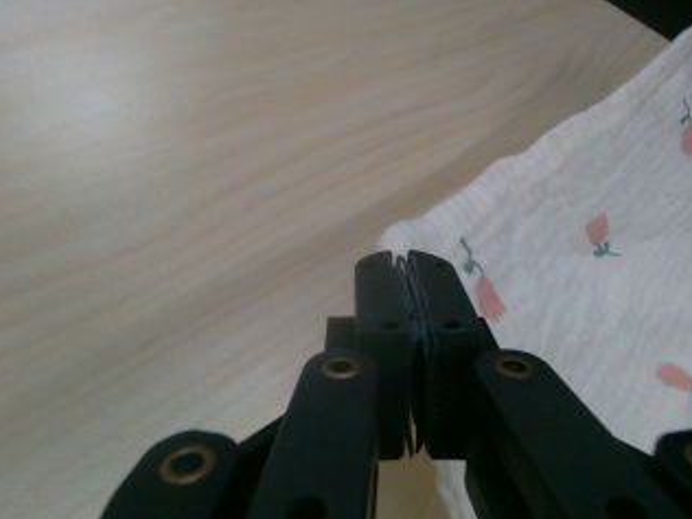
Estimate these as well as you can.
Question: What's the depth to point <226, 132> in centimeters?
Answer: 21.5

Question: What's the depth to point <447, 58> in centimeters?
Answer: 31.6

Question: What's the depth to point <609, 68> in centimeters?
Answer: 38.3

